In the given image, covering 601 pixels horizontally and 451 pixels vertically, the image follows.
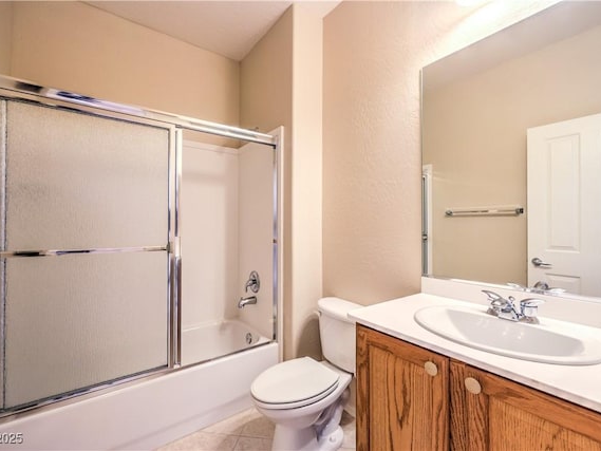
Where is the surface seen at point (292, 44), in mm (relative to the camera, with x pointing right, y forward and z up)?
(-56, 1793, 1205)

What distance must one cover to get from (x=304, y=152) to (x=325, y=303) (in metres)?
1.00

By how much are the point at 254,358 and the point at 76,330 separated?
99 cm

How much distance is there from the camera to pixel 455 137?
1232 mm

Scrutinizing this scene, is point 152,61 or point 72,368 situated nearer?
point 72,368

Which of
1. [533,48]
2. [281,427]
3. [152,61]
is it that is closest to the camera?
[533,48]

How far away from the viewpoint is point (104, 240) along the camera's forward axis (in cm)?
149

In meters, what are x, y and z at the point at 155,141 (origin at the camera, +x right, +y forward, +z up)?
(-0.84, 1.56, 0.49)

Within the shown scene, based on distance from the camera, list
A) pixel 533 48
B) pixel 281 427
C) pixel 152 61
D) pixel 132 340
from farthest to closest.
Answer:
1. pixel 152 61
2. pixel 132 340
3. pixel 281 427
4. pixel 533 48

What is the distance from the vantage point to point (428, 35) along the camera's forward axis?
51.6 inches

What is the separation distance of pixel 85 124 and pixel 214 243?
121 centimetres

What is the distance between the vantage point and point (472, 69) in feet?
3.85

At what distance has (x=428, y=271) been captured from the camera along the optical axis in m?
1.30

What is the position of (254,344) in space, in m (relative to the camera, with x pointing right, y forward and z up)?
(-0.32, 1.83, -0.82)

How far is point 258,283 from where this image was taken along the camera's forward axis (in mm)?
2094

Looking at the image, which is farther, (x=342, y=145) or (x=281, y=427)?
(x=342, y=145)

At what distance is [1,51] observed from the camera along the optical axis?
4.93 ft

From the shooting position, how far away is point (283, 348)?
1.85 meters

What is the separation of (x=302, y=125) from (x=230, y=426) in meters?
1.93

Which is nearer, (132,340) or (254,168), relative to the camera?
(132,340)

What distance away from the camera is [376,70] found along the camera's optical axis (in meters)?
1.54

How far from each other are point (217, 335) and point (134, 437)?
2.99 ft

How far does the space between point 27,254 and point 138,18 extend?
1.78m
